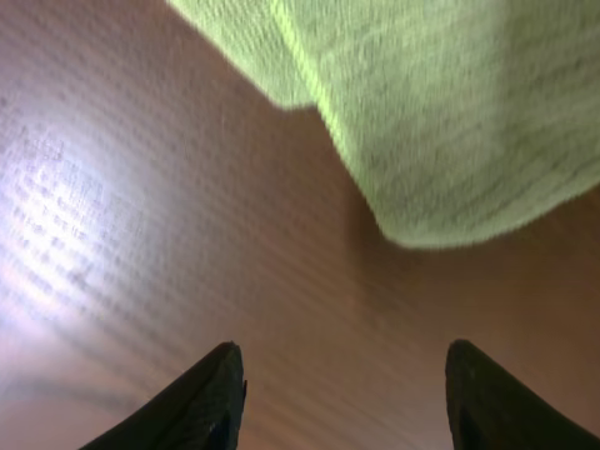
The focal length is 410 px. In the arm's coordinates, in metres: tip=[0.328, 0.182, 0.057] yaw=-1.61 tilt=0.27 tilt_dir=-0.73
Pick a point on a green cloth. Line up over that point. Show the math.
Green cloth: pixel (491, 100)
Going straight down, the gripper lands at: (310, 271)
Offset right in the image ≈ 0.064 m
Offset up in the image ≈ 0.067 m
Image right, in the arm's axes = (cos(yaw), sin(yaw)) = (cos(-1.61), sin(-1.61)) = (-0.039, -0.999)
Image up, in the arm's axes = (-sin(yaw), cos(yaw)) = (0.999, -0.039)
Move = offset right · image right + offset up · image up = 0.064 · (-0.039, -0.999) + 0.067 · (0.999, -0.039) = (0.064, -0.067) m
New position = tip + move = (0.328, 0.182) + (0.064, -0.067) = (0.392, 0.115) m
Length of the move = √(0.064² + (-0.067)²) = 0.093 m
Already lined up (within 0.02 m)? 0.093 ≥ 0.02, so no
